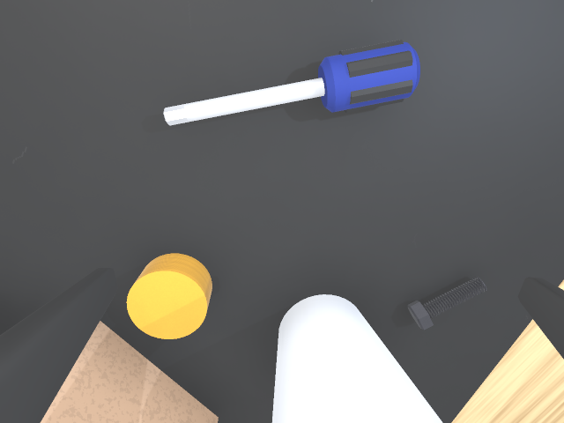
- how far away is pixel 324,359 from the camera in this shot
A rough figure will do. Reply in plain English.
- About 15 centimetres from the camera.
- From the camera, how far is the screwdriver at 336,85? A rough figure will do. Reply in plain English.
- Close to 15 centimetres.
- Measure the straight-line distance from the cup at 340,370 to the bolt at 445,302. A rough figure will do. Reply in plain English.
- That's roughly 10 centimetres.
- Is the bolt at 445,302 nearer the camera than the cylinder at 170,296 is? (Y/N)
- N
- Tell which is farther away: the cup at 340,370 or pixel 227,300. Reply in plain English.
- It's pixel 227,300.
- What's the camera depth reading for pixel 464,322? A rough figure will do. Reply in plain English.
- Approximately 22 centimetres.
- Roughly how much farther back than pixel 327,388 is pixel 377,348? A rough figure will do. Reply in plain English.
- 3 centimetres behind.
